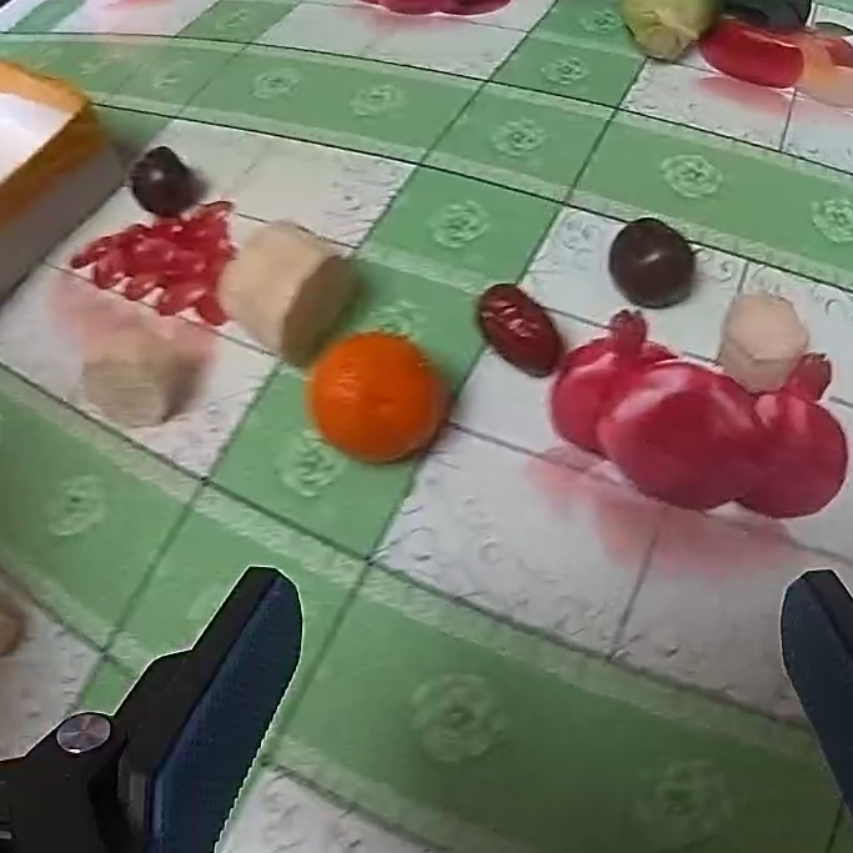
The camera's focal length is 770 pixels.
Question: Which has fewer pixel columns between it and the image's left edge: the beige chunk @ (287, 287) or the dark round fruit @ (648, 254)?
Answer: The beige chunk

Question: If I poke the left side of the beige chunk, as seen in the image, does it move closer to the dark round fruit @ (648, 254)?
Answer: Yes

